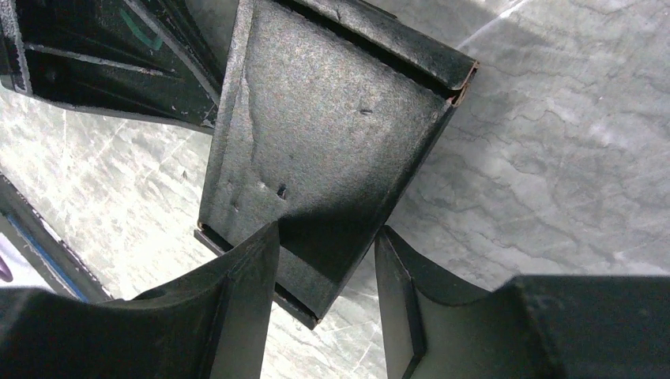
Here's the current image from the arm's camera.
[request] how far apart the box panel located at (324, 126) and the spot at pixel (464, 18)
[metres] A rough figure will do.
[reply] I get 0.06 m.
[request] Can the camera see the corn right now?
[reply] no
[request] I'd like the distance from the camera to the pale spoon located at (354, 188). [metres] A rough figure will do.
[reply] I can't spot any pale spoon.
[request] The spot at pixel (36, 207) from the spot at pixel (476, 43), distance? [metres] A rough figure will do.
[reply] Roughly 0.45 m.
